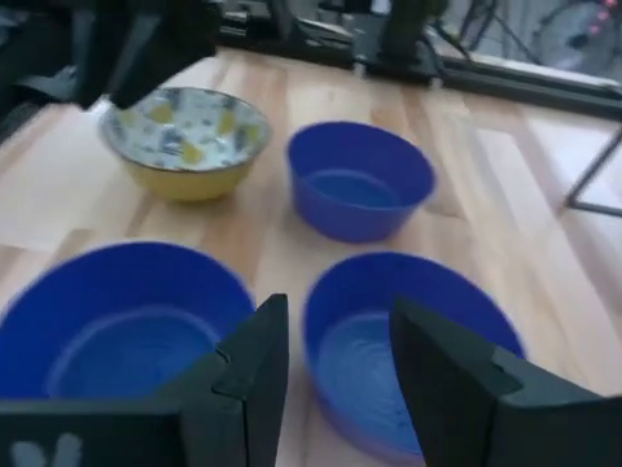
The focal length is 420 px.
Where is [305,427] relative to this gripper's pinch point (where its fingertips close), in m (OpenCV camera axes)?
(-0.011, 0.082, 0.110)

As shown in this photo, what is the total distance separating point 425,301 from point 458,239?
0.107 m

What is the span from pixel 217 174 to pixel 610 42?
13.008 feet

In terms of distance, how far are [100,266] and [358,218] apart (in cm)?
17.0

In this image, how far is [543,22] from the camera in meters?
3.244

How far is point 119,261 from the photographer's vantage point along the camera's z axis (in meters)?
0.227

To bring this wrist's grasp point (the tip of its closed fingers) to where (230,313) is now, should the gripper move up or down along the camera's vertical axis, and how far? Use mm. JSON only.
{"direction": "down", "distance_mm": 24}

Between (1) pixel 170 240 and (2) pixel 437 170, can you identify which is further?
(2) pixel 437 170

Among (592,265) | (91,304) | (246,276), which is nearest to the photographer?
(91,304)

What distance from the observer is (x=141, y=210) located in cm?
31.6

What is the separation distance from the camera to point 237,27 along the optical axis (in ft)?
1.937

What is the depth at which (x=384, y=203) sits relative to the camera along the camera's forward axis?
37.3cm

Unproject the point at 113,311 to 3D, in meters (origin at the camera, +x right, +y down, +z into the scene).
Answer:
(-0.114, 0.045, 0.238)

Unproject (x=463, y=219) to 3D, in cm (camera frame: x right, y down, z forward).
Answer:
(13.4, -1.2, 37.6)

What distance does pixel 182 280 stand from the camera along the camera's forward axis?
239mm

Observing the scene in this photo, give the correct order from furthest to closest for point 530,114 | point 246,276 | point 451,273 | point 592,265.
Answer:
point 530,114, point 592,265, point 246,276, point 451,273

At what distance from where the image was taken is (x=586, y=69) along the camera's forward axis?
3037 millimetres

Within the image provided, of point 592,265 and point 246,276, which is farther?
point 592,265

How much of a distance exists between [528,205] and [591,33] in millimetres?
3460

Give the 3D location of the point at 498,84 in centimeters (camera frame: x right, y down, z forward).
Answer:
(26.0, -20.7, 59.3)

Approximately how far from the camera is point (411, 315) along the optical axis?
9.1 cm

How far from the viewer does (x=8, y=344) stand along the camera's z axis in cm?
18.8

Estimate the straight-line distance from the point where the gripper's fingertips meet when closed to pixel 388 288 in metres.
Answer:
0.166

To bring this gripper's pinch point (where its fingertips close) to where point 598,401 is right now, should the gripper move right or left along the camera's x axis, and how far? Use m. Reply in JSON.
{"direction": "right", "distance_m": 0.021}

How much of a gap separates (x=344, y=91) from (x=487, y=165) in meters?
0.197

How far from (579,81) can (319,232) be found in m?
0.578
